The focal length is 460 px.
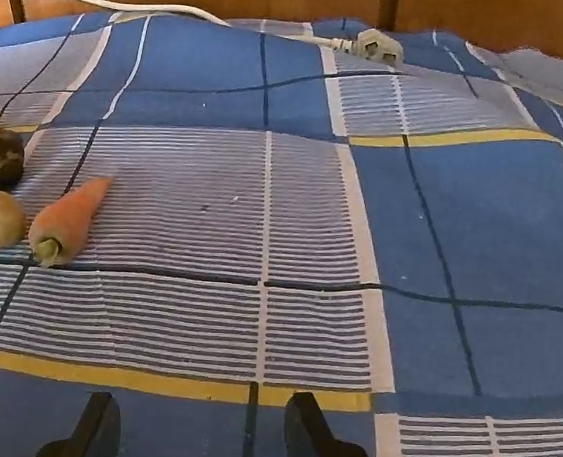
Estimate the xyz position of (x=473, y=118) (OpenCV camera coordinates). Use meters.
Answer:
(0.112, -0.064, 0.241)

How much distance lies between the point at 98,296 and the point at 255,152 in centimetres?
11.5

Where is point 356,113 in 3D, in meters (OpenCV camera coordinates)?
(0.045, -0.067, 0.260)

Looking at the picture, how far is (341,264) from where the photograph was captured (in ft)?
0.588

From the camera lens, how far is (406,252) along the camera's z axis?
189 millimetres

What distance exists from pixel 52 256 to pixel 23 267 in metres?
0.021

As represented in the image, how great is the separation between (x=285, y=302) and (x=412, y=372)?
0.170 ft

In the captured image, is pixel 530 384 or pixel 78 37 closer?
pixel 530 384

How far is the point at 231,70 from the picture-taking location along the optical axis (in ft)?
0.949

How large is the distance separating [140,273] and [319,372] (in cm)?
7.6

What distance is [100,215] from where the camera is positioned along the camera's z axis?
189 mm

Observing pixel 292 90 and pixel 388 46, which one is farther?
pixel 388 46

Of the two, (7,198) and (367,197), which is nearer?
(7,198)

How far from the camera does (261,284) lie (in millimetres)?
169

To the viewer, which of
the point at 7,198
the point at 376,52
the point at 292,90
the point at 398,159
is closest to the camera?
the point at 7,198

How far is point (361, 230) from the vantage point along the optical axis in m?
0.196

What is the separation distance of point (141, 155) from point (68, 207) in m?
0.065

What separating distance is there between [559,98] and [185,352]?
41.5 centimetres

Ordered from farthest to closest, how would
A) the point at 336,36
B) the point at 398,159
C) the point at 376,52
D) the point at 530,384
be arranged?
the point at 336,36 > the point at 376,52 > the point at 398,159 > the point at 530,384

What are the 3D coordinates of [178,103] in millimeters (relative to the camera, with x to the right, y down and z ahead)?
(-60, -77, 267)

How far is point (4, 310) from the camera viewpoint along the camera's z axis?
144mm

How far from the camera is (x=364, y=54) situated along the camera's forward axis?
1.067ft

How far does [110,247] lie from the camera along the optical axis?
0.174 meters
